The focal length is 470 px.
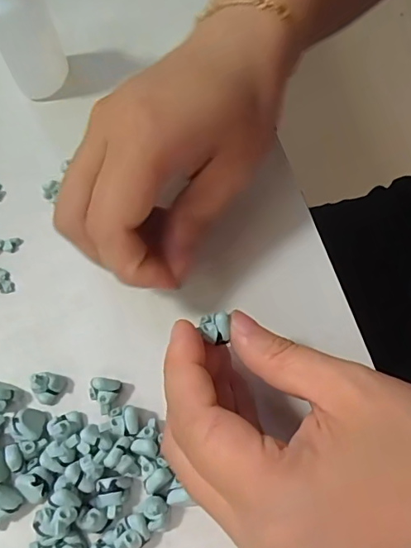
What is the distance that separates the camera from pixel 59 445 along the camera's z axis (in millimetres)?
177

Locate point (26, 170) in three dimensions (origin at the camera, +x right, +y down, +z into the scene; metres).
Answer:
(-0.085, -0.049, 0.244)

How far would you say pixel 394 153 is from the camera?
1430 millimetres

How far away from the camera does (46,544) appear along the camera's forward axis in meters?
0.166

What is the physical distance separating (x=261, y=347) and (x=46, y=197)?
133 mm

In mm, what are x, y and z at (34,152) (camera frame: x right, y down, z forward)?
(-83, -60, 249)

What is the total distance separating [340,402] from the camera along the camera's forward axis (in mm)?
138

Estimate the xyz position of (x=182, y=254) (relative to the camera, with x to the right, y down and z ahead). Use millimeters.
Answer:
(-8, -7, 187)

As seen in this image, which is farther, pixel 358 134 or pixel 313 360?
pixel 358 134

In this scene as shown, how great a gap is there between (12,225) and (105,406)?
0.099m

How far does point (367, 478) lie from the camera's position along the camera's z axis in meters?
0.120

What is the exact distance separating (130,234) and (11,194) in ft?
0.325

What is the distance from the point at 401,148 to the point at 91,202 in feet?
4.786

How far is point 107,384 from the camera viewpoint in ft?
0.615

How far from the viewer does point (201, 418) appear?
0.432ft

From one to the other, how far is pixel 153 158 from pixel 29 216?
0.096m

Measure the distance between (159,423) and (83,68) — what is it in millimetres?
196

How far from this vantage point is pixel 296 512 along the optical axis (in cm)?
11.6

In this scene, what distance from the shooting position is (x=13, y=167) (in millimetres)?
244
